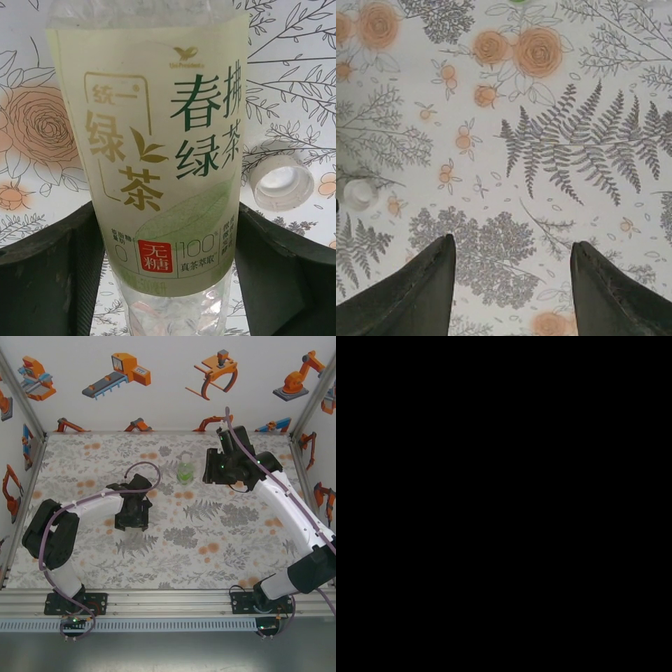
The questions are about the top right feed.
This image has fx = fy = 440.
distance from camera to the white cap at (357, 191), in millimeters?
Close to 418 millimeters.
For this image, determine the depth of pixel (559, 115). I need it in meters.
Pixel (559, 115) sits about 0.364 meters away.
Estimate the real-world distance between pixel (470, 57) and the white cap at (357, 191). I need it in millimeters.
I'd say 163 millimeters.
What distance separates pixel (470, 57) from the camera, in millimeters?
The camera is 379 millimeters from pixel (470, 57).
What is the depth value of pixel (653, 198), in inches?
Around 13.9 inches.
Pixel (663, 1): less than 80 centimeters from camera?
yes
